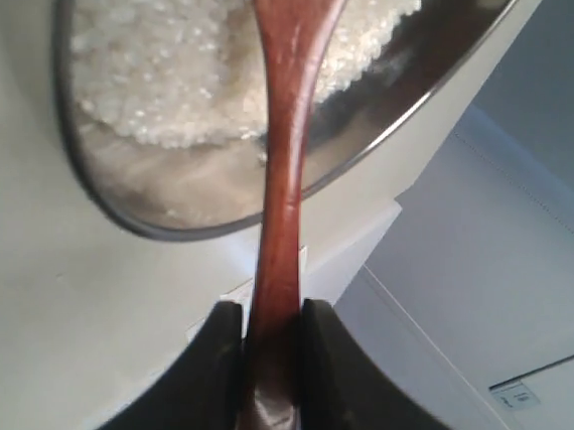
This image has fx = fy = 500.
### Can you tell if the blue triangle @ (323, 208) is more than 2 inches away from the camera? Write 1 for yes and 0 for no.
I'd need a view that shows the blue triangle, and this one doesn't.

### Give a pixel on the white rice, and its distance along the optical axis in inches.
(166, 74), 4.2 inches

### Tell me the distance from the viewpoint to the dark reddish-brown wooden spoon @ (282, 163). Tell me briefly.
4.0 inches or so.

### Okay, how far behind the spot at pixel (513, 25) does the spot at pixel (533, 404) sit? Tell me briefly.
37.0 inches more distance.

